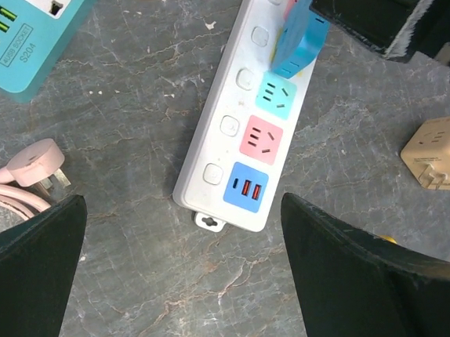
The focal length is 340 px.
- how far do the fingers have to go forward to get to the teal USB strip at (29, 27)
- 13.9 centimeters from the fingertips.
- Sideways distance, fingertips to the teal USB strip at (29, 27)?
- From here, 10.5 centimeters left.
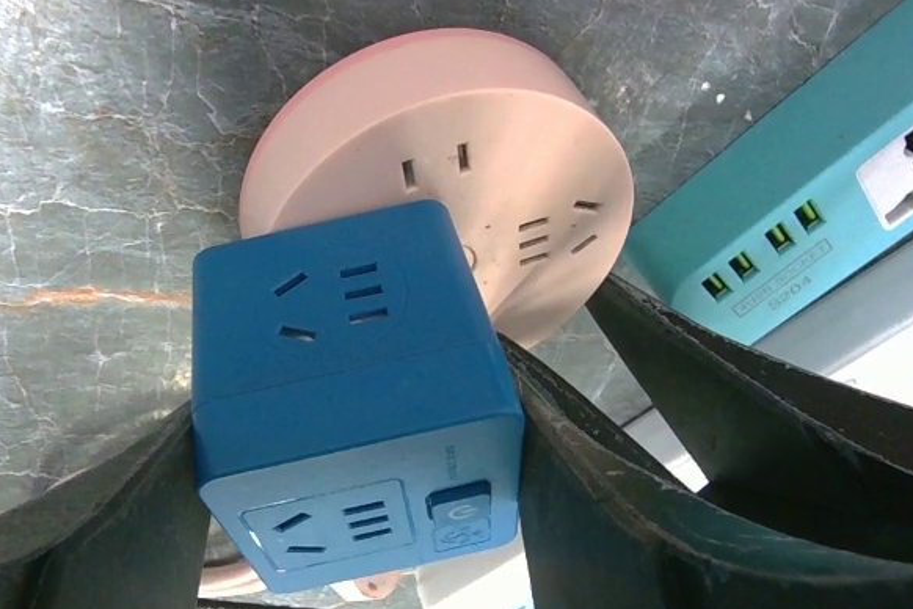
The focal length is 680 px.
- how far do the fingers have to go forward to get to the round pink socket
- 4.5 centimeters from the fingertips.
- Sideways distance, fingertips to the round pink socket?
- From here, 2.6 centimeters right.
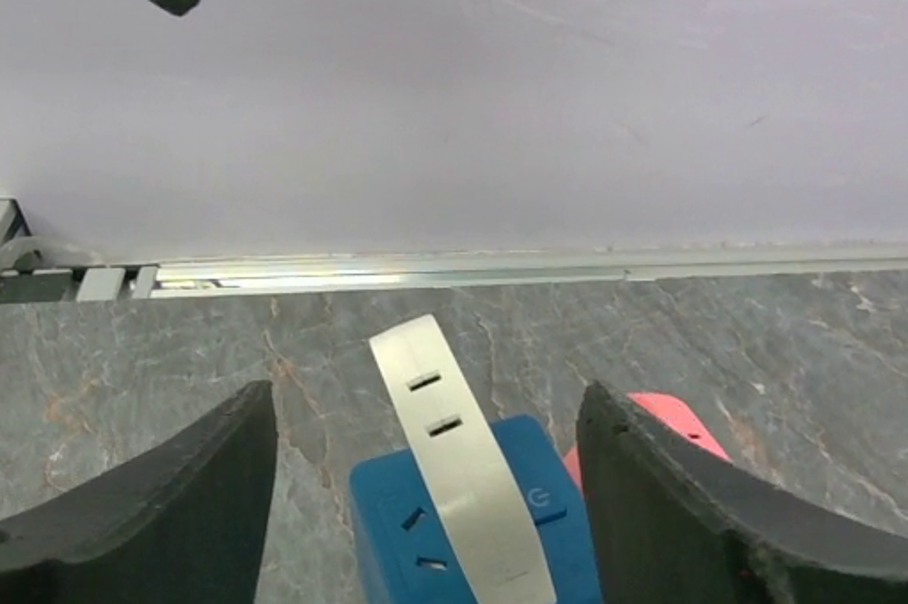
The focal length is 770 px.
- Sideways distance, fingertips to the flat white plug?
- From here, 0.7 centimeters right.
